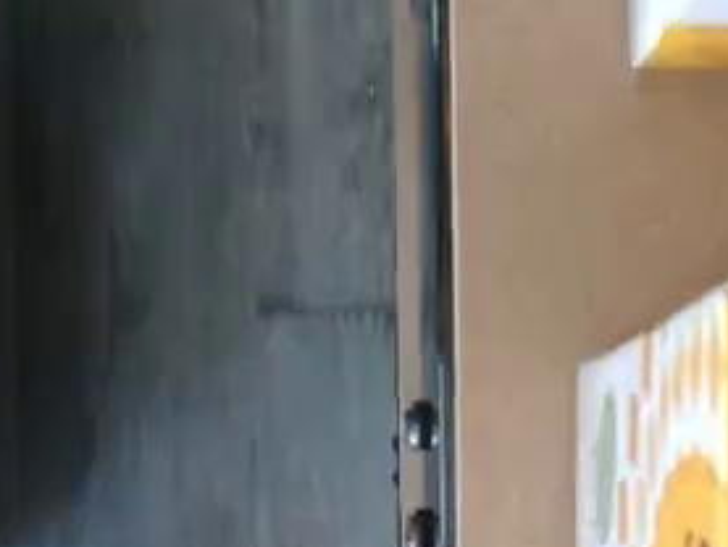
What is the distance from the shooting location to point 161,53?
3.301ft

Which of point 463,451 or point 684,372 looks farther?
point 463,451

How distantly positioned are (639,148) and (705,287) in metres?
0.025

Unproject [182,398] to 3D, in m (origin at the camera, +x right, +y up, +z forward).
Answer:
(-0.110, -0.076, 0.980)

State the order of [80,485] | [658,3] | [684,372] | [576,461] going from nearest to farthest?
[684,372]
[658,3]
[576,461]
[80,485]

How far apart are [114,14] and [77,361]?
8.52 inches

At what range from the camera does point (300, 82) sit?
1004 mm

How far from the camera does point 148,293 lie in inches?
38.89

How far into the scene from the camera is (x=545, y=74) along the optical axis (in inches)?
10.07

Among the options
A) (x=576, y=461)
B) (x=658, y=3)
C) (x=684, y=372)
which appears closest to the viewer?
(x=684, y=372)

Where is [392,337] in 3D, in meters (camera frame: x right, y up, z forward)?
(0.018, -0.040, 0.983)

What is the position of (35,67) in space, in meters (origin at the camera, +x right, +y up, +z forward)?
(-0.201, 0.127, 1.005)

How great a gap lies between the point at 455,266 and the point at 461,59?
3.4 centimetres

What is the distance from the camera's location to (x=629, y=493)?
0.197 metres

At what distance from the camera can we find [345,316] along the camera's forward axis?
98.5cm

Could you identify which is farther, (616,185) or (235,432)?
(235,432)

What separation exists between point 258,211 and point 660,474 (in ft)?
2.716

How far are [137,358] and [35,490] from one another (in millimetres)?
98

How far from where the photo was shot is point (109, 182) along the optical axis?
0.996 meters

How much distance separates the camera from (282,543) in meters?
0.968

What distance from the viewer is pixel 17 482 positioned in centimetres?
97.5

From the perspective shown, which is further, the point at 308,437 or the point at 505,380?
the point at 308,437

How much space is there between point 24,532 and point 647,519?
832 mm
